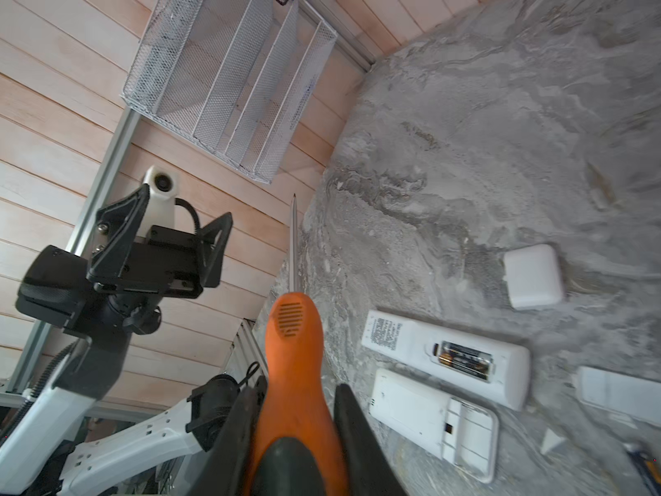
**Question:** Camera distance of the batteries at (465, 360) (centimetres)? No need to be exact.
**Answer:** 29 centimetres from the camera.

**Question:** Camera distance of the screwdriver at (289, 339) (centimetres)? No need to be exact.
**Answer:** 9 centimetres from the camera.

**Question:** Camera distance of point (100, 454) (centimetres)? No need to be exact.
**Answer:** 36 centimetres from the camera.

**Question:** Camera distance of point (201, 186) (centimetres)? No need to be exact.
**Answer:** 64 centimetres from the camera.

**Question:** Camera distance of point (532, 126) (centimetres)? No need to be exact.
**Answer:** 34 centimetres from the camera.

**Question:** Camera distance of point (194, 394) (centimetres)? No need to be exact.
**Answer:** 42 centimetres from the camera.

